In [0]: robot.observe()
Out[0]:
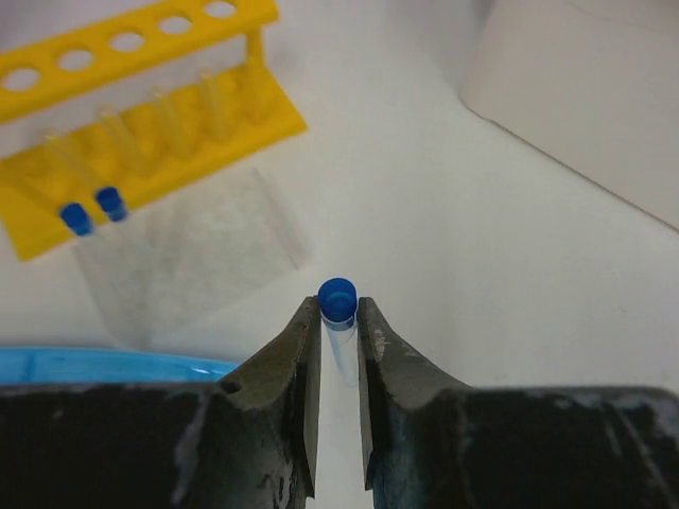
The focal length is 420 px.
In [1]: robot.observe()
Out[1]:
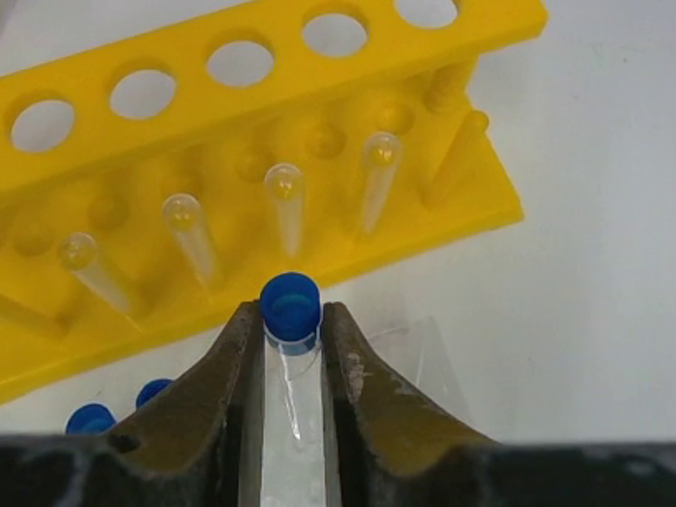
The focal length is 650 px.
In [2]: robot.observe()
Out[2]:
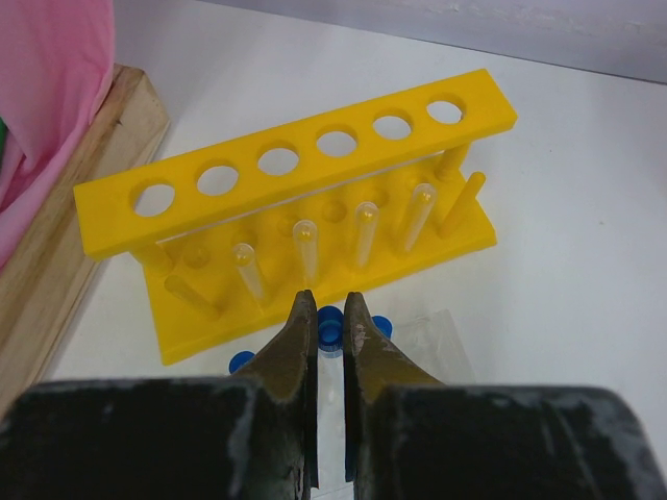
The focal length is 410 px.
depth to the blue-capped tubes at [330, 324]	5.4 inches
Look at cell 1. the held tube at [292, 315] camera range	5.4 inches
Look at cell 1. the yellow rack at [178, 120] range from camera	7.5 inches
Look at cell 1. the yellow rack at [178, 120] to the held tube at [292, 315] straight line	3.3 inches
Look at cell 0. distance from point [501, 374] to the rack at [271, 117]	10.6 inches
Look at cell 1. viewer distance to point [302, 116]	11.0 inches
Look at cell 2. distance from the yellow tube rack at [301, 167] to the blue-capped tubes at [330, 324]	3.7 inches
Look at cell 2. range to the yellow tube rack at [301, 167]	8.0 inches
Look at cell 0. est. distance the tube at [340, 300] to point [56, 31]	15.4 inches
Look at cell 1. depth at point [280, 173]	7.5 inches
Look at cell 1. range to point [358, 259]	10.3 inches
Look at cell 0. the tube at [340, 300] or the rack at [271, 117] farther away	the rack
